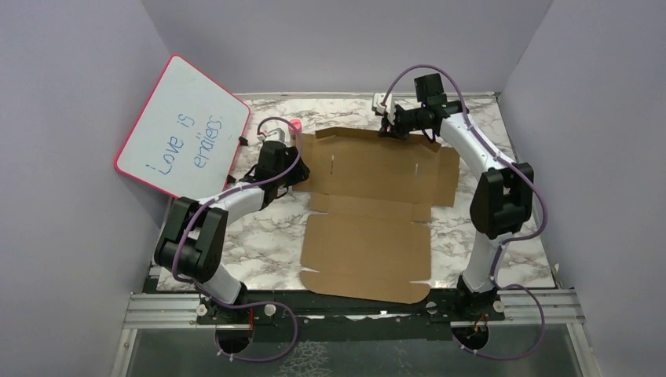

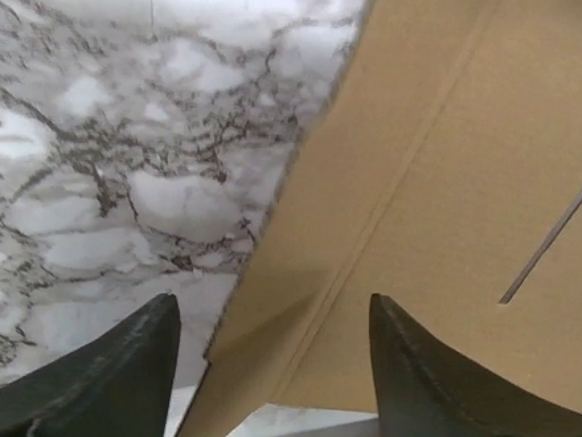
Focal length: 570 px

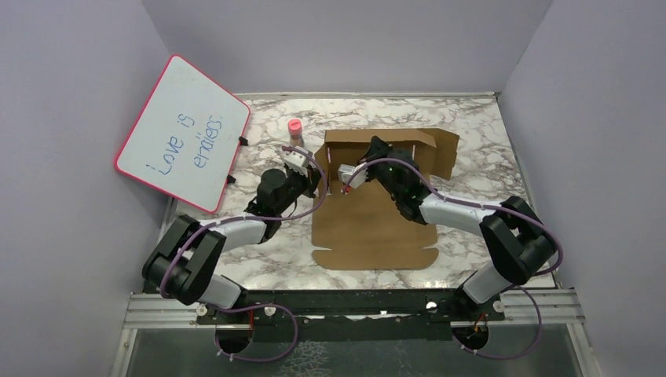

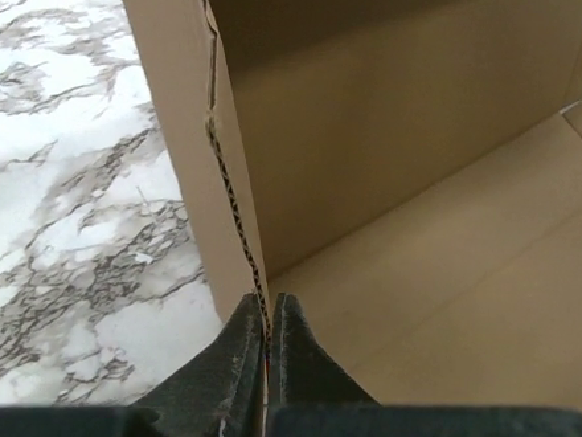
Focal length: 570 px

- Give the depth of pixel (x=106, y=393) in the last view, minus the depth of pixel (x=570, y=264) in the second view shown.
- 1.8 inches.
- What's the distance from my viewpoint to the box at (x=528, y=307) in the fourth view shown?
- 11.8 inches.
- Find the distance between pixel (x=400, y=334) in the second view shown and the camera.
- 4.4 inches.
